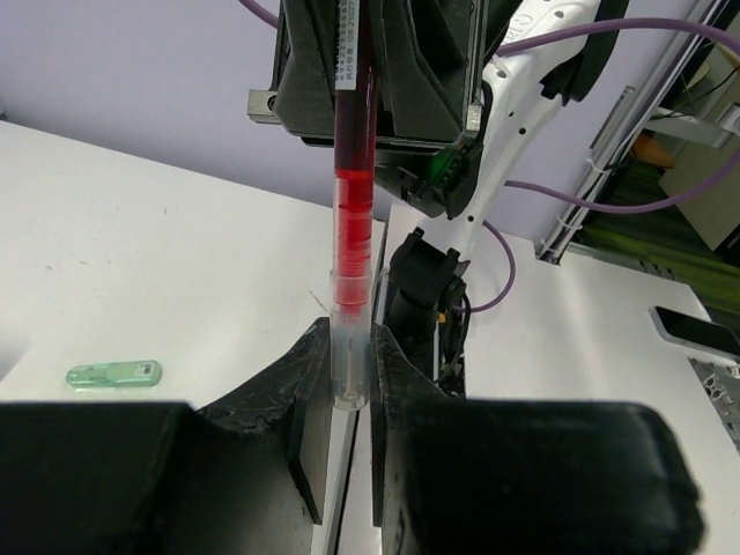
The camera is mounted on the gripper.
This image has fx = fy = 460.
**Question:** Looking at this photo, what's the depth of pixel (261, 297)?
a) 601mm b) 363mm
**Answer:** a

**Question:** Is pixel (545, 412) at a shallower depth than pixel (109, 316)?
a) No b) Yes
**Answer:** b

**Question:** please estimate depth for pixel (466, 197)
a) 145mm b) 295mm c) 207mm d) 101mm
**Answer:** b

